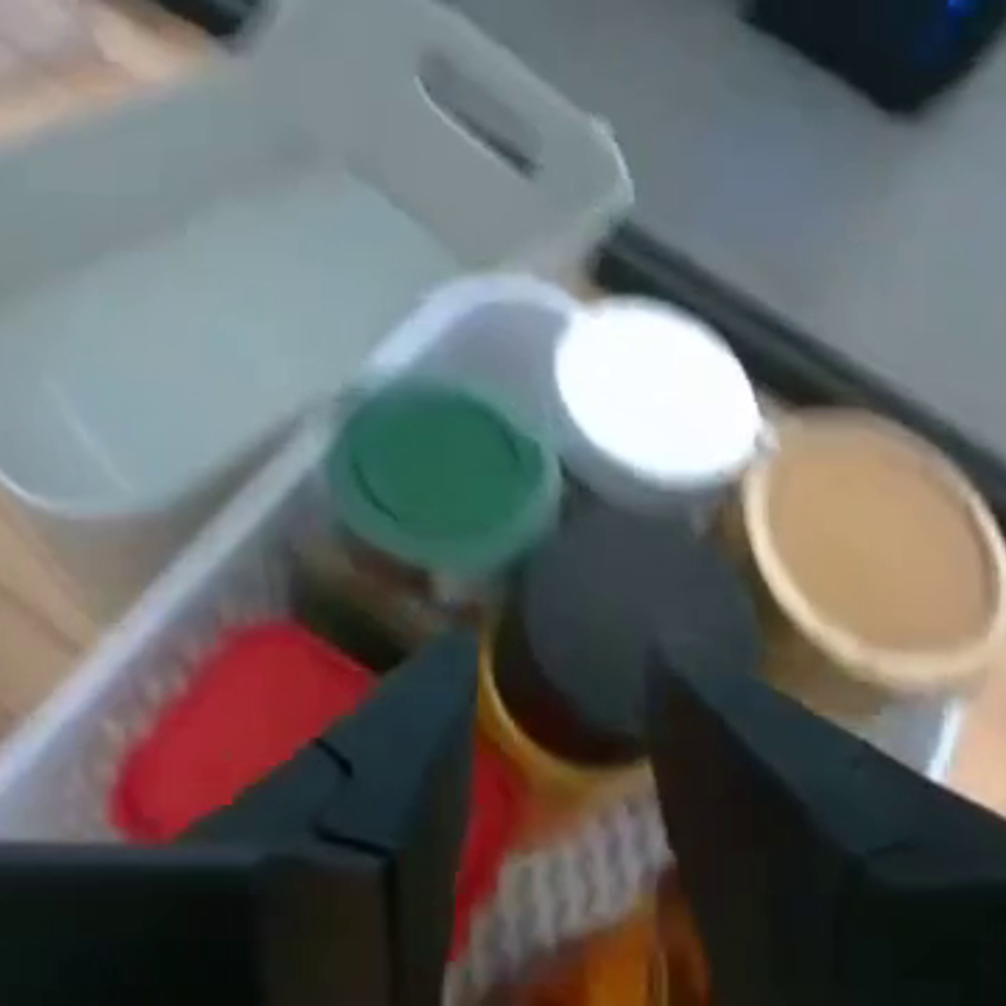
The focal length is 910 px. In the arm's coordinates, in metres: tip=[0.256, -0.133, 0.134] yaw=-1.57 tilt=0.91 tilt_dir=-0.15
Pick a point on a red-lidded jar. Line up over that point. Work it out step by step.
Red-lidded jar: at (236, 733)
Spot straight below the gripper: (481, 792)
Error right in the image ≈ -0.044 m
Error up in the image ≈ 0.007 m
Image right, in the arm's axes = (cos(yaw), sin(yaw)) = (cos(-1.57), sin(-1.57)) = (0.001, -1.000)
Image up, in the arm's axes = (-sin(yaw), cos(yaw)) = (1.000, 0.001)
Move = error right · image right + error up · image up = -0.044 · (0.001, -1.000) + 0.007 · (1.000, 0.001) = (0.007, 0.044) m
New position = tip + move = (0.256, -0.133) + (0.007, 0.044) = (0.263, -0.089) m
Distance to move = √(0.007² + 0.044²) = 0.045 m
Lined up before moving (within 0.02 m)? 0.045 ≥ 0.02, so no
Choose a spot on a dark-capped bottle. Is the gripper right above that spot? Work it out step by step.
Dark-capped bottle: at (618, 621)
Spot straight below the gripper: (481, 792)
Error right in the image ≈ 0.019 m
Error up in the image ≈ 0.023 m
Image right, in the arm's axes = (cos(yaw), sin(yaw)) = (cos(-1.57), sin(-1.57)) = (0.001, -1.000)
Image up, in the arm's axes = (-sin(yaw), cos(yaw)) = (1.000, 0.001)
Move = error right · image right + error up · image up = 0.019 · (0.001, -1.000) + 0.023 · (1.000, 0.001) = (0.023, -0.019) m
New position = tip + move = (0.256, -0.133) + (0.023, -0.019) = (0.279, -0.152) m
Distance to move = √(0.023² + (-0.019)²) = 0.030 m
Lined up (within 0.02 m)? 0.030 ≥ 0.02, so no
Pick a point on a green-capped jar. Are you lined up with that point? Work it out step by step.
Green-capped jar: at (440, 468)
Spot straight below the gripper: (481, 792)
Error right in the image ≈ -0.013 m
Error up in the image ≈ 0.052 m
Image right, in the arm's axes = (cos(yaw), sin(yaw)) = (cos(-1.57), sin(-1.57)) = (0.001, -1.000)
Image up, in the arm's axes = (-sin(yaw), cos(yaw)) = (1.000, 0.001)
Move = error right · image right + error up · image up = -0.013 · (0.001, -1.000) + 0.052 · (1.000, 0.001) = (0.052, 0.013) m
New position = tip + move = (0.256, -0.133) + (0.052, 0.013) = (0.308, -0.120) m
Distance to move = √(0.052² + 0.013²) = 0.054 m
Lined up (within 0.02 m)? 0.054 ≥ 0.02, so no
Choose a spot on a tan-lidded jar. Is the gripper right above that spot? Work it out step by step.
Tan-lidded jar: at (870, 549)
Spot straight below the gripper: (481, 792)
Error right in the image ≈ 0.070 m
Error up in the image ≈ 0.042 m
Image right, in the arm's axes = (cos(yaw), sin(yaw)) = (cos(-1.57), sin(-1.57)) = (0.001, -1.000)
Image up, in the arm's axes = (-sin(yaw), cos(yaw)) = (1.000, 0.001)
Move = error right · image right + error up · image up = 0.070 · (0.001, -1.000) + 0.042 · (1.000, 0.001) = (0.042, -0.070) m
New position = tip + move = (0.256, -0.133) + (0.042, -0.070) = (0.298, -0.203) m
Distance to move = √(0.042² + (-0.070)²) = 0.082 m
Lined up (within 0.02 m)? 0.082 ≥ 0.02, so no
